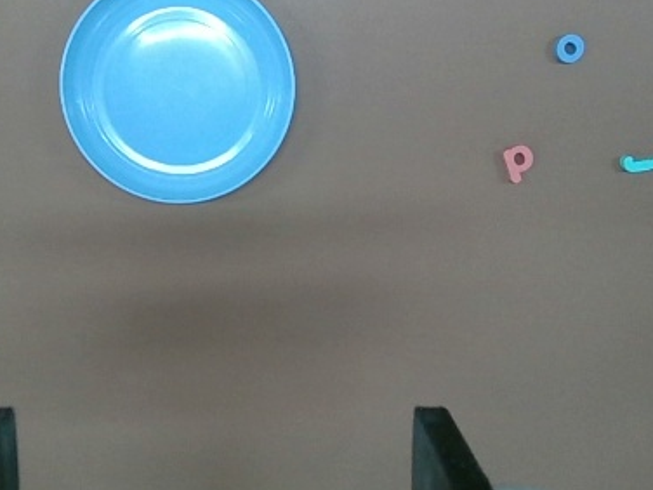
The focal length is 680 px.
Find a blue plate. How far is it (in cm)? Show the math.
Pixel: (178, 77)
Edges: (61, 86), (294, 86)
Apparent size = 294 - 61 = 233 px
Actual size ≈ 19.6 cm
Depth = focal length * actual size / apparent size = 680 * 19.6 / 233 = 57.2 cm
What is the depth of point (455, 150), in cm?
60.9
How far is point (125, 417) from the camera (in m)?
0.633
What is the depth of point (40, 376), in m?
0.625
